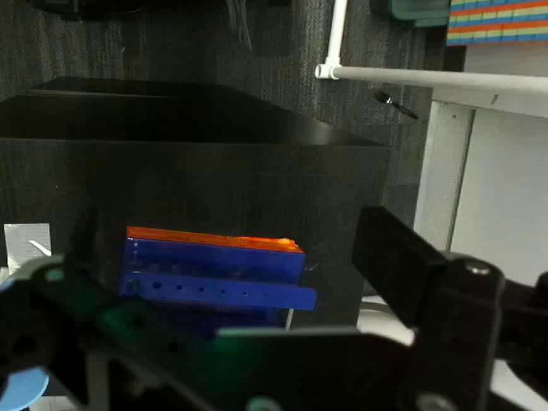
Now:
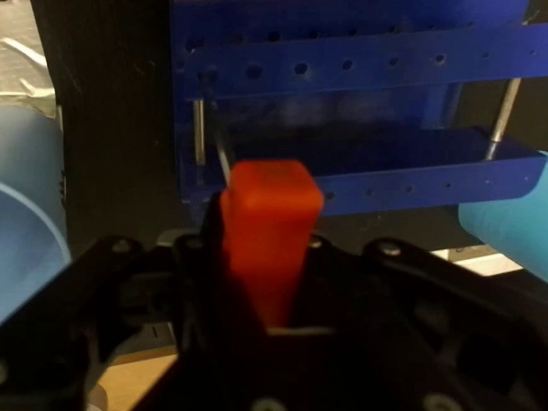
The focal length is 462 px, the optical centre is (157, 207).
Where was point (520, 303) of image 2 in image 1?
on the gripper
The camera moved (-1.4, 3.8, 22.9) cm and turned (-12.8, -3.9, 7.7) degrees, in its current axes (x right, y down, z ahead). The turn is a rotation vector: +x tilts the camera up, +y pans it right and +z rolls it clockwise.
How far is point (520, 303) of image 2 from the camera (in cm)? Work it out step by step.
Same point in image 1: it moves with the camera, so can't triangulate
Depth ≈ 9.9 cm
